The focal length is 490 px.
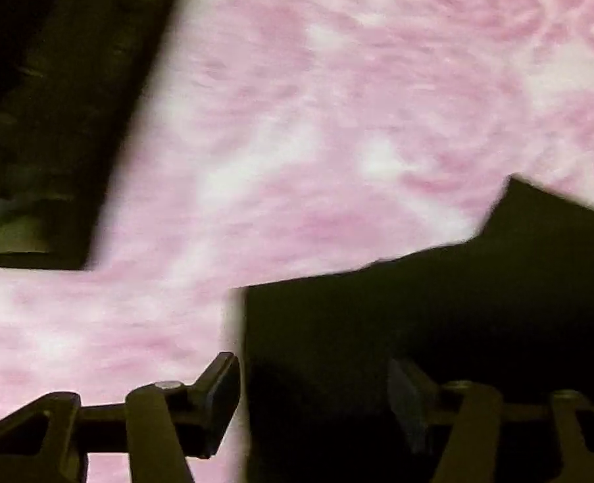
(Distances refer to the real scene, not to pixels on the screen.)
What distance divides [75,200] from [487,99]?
22.8 cm

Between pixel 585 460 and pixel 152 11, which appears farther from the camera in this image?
pixel 152 11

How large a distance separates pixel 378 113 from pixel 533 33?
0.110 m

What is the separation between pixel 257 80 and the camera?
0.282m

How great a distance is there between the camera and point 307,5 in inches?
11.88

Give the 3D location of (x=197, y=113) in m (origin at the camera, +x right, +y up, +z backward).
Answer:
(-0.060, 0.076, -0.283)

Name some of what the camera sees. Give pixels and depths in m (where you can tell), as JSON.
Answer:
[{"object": "pink blanket", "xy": [356, 89], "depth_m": 0.259}, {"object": "dark garment", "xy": [553, 326]}]

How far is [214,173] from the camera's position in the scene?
0.261 m

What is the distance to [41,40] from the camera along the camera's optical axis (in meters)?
0.238

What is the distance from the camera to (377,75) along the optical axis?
10.22 inches

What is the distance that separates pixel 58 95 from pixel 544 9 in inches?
11.65

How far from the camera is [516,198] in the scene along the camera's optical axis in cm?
20.7

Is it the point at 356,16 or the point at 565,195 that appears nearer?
the point at 565,195

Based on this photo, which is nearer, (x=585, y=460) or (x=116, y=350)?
(x=585, y=460)

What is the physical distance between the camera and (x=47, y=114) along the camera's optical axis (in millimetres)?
242

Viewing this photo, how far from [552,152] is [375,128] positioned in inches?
3.56

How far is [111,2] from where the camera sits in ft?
0.934

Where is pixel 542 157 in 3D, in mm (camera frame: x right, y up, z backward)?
(117, 41, -212)
